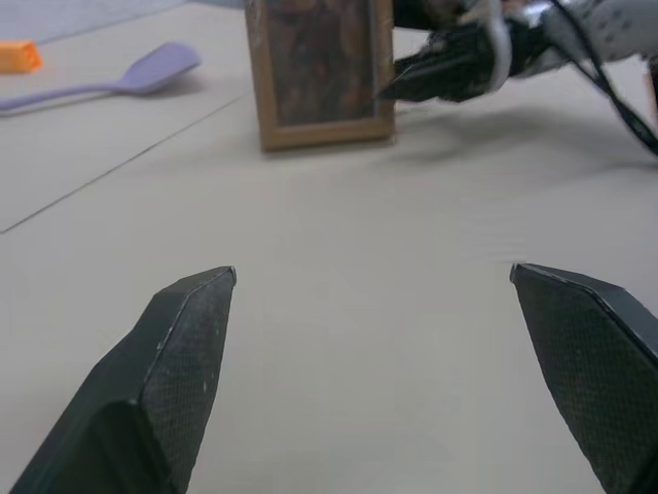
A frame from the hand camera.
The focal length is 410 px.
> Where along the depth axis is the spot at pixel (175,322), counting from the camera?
6.7 centimetres
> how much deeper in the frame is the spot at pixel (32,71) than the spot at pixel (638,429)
42.2 centimetres
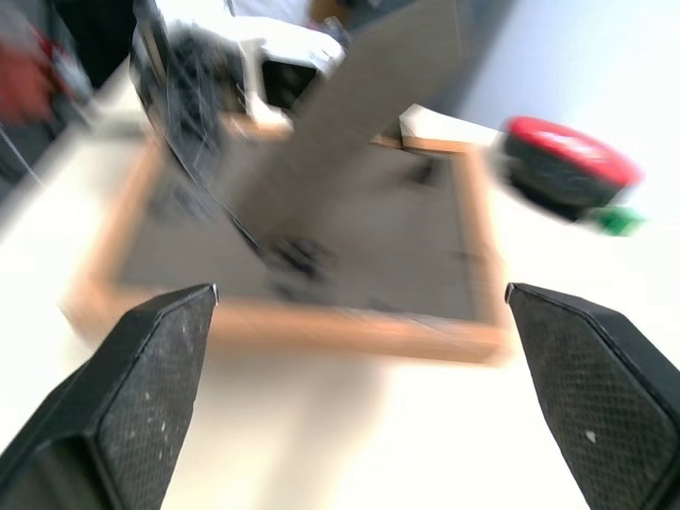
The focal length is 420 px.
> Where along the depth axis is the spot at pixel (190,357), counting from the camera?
8.4 centimetres
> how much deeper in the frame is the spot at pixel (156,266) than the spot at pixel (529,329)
8.5 centimetres
